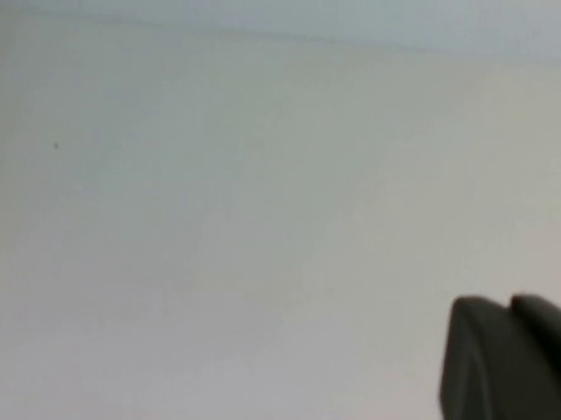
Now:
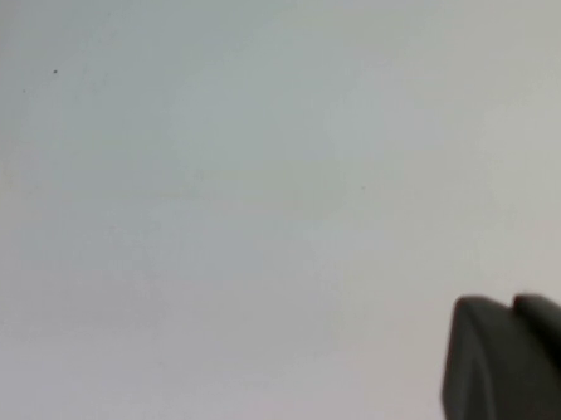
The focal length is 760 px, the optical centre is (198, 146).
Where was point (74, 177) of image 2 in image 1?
[72, 257]
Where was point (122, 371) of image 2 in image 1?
out of view
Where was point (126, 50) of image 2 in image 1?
[127, 129]
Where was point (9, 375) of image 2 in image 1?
out of view
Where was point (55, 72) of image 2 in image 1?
[60, 145]
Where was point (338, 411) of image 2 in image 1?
out of view
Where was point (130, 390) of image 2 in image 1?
out of view
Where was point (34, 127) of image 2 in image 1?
[37, 201]
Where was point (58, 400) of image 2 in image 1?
out of view
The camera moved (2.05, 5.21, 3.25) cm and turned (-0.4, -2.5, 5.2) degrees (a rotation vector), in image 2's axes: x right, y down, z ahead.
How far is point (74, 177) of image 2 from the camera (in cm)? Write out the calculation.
Same point in image 1: (72, 257)
Lens distortion: small
Corrected for the turn = (72, 257) rotated by (0.4, 2.5, -5.2) degrees = (116, 260)
Disparity in y = 260 - 177 = 83 px
Pixels from centre = 260 - 146 = 114 px
Depth = (focal length · move down - pixels from centre · move ahead) / disparity = (760 · 5.21 - 114 · 3.25) / 83 = (3959.6 - 370.5) / 83 = 3589.1 / 83 = 43.2 cm
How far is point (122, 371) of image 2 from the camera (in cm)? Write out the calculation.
Same point in image 1: out of view, so can't triangulate
Depth ≈ 35.3 cm
